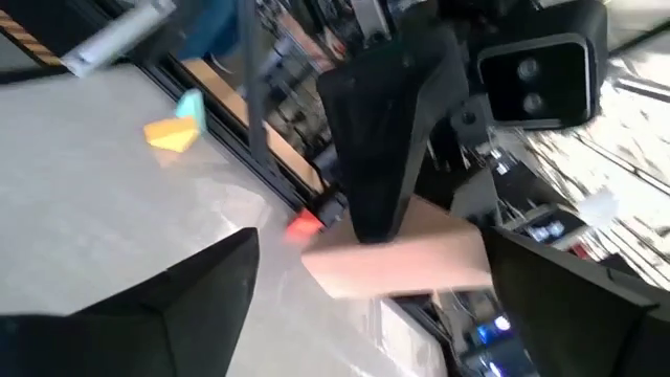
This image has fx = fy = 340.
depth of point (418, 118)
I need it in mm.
120
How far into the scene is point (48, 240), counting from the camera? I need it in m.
0.263
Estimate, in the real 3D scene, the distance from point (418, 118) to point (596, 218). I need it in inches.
186.1
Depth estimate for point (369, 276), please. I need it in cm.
11.2
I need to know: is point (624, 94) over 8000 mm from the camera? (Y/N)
N
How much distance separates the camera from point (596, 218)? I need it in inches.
149.9
